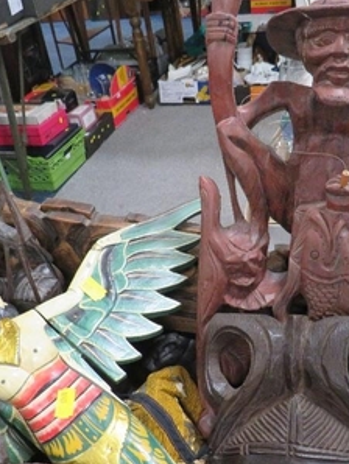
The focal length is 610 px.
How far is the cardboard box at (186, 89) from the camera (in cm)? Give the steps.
Edge pixels: (158, 93), (208, 90)
Actual span ≈ 26.0 cm
Span in the image = √((208 − 158)² + (93 − 90)²) = 50 px
Depth = focal length × actual span / span in the image = 610 × 26.0 / 50 = 317.2 cm
